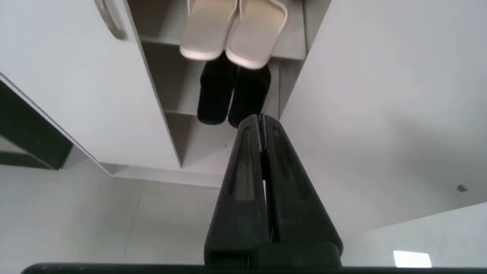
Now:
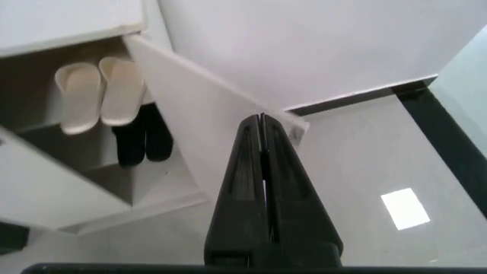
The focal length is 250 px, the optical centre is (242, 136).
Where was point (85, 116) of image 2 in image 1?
[209, 45]
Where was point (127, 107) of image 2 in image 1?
[258, 51]
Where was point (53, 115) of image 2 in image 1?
[170, 34]
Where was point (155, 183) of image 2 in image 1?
[209, 153]
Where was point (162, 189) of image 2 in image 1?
[214, 161]
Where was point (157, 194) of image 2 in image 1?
[207, 164]
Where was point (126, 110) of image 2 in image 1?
[257, 54]
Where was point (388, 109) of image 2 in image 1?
out of view
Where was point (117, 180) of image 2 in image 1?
[172, 135]
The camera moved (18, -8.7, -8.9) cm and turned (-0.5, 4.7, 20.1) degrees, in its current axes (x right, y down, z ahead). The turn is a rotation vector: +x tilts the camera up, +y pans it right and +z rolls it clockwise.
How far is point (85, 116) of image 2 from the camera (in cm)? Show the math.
Match in image 1: (209, 45)
Lens distortion: small
With the camera's turn undone = (209, 45) rotated by (0.5, -4.7, -20.1) degrees = (158, 62)
Shift in x = 158 - 85 = 73 px
Pixels from centre = 158 - 242 = -84 px
Depth = (focal length * move right - pixels from centre * move ahead) / shift = (250 * 18 - (-84) * (-8.9)) / 73 = (4500 - 747.6) / 73 = 3752.4 / 73 = 51.4 cm
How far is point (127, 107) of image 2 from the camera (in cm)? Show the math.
Match in image 1: (258, 51)
Lens distortion: small
With the camera's turn undone = (258, 51) rotated by (0.5, -4.7, -20.1) degrees = (207, 52)
Shift in x = 207 - 127 = 80 px
Pixels from centre = 207 - 242 = -35 px
Depth = (focal length * move right - pixels from centre * move ahead) / shift = (250 * 18 - (-35) * (-8.9)) / 80 = (4500 - 311.5) / 80 = 4188.5 / 80 = 52.4 cm
